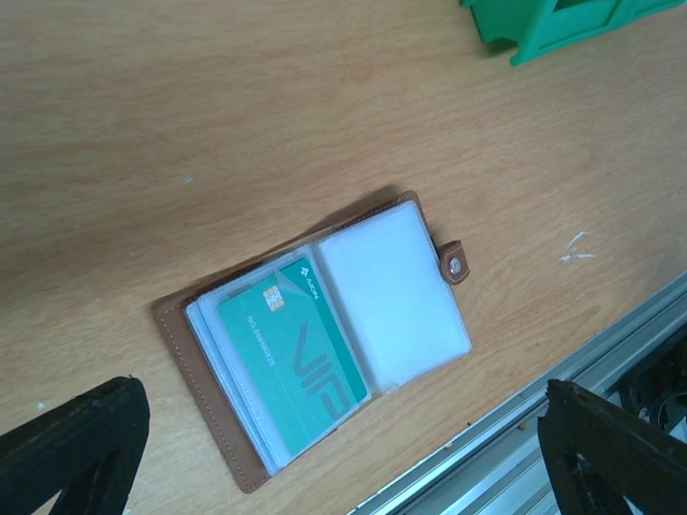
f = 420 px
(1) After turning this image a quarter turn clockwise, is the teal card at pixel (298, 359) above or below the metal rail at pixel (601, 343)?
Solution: above
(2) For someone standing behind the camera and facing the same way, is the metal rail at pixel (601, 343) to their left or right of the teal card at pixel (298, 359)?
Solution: right
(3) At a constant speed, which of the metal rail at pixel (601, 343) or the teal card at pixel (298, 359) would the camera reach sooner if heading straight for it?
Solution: the teal card
